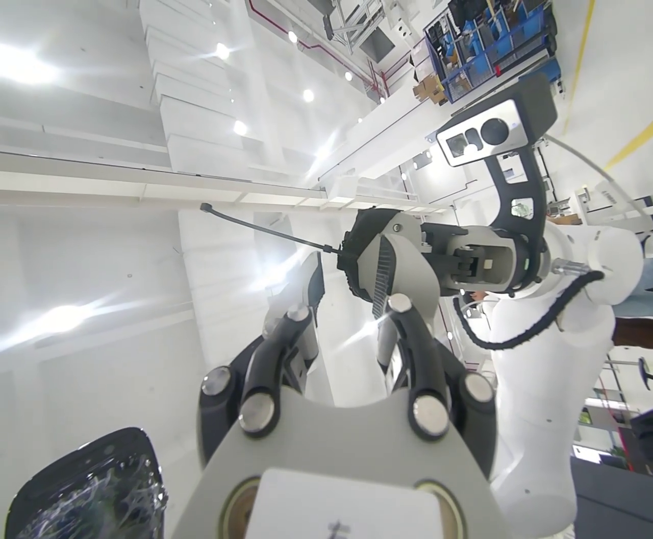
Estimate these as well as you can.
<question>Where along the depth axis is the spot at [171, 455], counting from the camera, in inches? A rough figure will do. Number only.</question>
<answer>153</answer>
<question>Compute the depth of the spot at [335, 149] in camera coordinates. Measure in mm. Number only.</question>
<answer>6055</answer>
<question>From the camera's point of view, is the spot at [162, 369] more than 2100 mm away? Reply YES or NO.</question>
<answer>YES</answer>
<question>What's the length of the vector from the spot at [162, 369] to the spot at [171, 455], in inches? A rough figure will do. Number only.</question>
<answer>57</answer>
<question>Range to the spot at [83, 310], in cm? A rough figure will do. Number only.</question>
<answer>355</answer>
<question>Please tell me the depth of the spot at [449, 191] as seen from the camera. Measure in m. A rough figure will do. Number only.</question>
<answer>6.76</answer>
